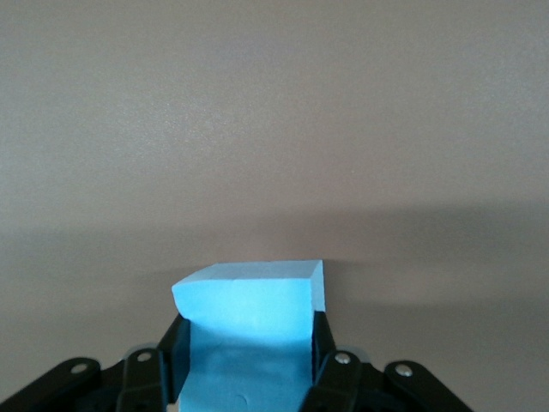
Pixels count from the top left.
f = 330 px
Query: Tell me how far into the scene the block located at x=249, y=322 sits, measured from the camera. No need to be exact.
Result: 14cm
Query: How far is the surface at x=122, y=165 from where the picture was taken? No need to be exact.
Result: 19cm
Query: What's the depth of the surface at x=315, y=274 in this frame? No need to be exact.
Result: 15cm
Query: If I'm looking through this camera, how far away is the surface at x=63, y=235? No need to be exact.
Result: 20cm
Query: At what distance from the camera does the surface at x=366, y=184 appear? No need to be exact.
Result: 18cm
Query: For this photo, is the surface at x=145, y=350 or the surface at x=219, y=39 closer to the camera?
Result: the surface at x=145, y=350
